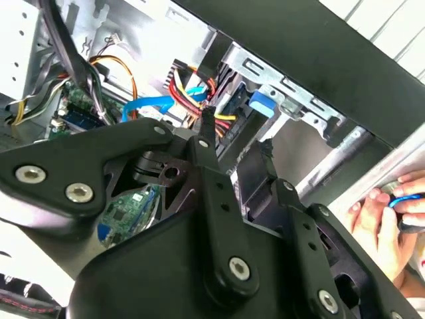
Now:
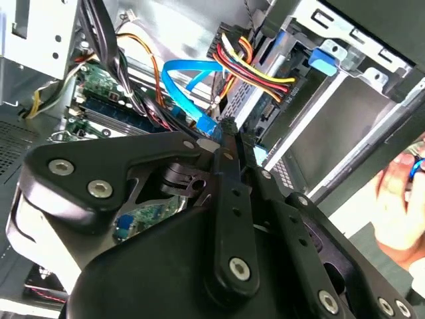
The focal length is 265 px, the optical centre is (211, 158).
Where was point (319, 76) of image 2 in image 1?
[261, 117]
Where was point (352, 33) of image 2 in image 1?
[283, 81]
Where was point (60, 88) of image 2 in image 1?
[45, 100]
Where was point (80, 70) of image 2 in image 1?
[64, 84]
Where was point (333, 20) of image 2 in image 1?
[263, 69]
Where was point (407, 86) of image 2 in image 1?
[342, 134]
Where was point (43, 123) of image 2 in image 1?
[28, 130]
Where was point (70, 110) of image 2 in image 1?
[53, 121]
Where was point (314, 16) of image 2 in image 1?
[245, 64]
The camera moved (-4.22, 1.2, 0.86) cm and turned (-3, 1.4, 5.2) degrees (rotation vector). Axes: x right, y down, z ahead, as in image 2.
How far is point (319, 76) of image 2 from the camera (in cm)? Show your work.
In image 1: (261, 117)
Lens distortion: small
Without the rotation = (261, 117) rotated by (3, -1.4, -5.2) degrees = (250, 99)
Disparity in x = 250 - 319 = -69 px
Pixels from centre = 250 - 211 = 39 px
Depth = (focal length * move right - pixels from centre * move ahead) / disparity = (265 * (-4.22) - 39 * 0.86) / (-69) = (-1118.3 - 33.54) / (-69) = -1151.84 / (-69) = 16.7 cm
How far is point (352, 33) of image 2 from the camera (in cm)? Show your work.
In image 1: (283, 81)
Lens distortion: small
Without the rotation = (283, 81) rotated by (3, -1.4, -5.2) degrees = (269, 60)
Disparity in x = 269 - 352 = -83 px
Pixels from centre = 269 - 211 = 58 px
Depth = (focal length * move right - pixels from centre * move ahead) / disparity = (265 * (-4.22) - 58 * 0.86) / (-83) = (-1118.3 - 49.88) / (-83) = -1168.18 / (-83) = 14.1 cm
